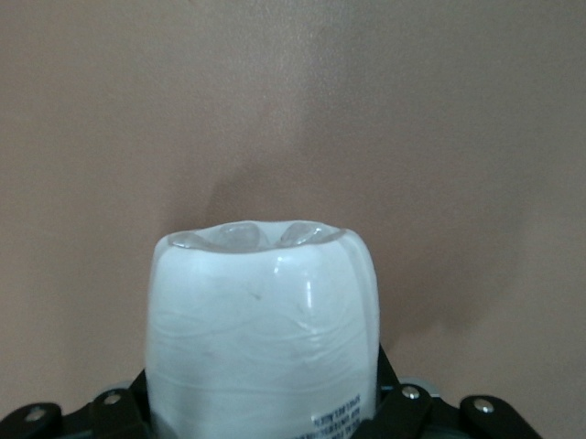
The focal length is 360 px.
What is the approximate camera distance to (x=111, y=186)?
0.504 feet

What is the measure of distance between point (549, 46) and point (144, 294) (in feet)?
0.64

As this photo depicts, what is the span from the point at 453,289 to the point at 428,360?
1.34 inches

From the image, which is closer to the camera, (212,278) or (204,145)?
(212,278)

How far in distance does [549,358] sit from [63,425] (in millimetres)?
187

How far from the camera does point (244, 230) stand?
0.480 ft

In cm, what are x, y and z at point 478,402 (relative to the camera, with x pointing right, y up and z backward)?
(5.2, -5.2, -10.0)

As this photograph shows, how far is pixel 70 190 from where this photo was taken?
0.15 meters

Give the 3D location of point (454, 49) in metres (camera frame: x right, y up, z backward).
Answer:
(0.063, 0.068, -0.139)

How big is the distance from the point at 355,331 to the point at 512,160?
3.75 inches

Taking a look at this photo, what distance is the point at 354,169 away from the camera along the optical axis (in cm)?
14.7

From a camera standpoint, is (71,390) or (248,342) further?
(71,390)

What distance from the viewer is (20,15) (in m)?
0.15

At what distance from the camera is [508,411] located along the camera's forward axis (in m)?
0.10

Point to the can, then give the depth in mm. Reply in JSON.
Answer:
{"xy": [260, 310], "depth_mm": 114}

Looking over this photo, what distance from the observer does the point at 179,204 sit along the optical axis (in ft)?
0.50

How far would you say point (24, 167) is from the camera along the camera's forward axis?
0.15 m
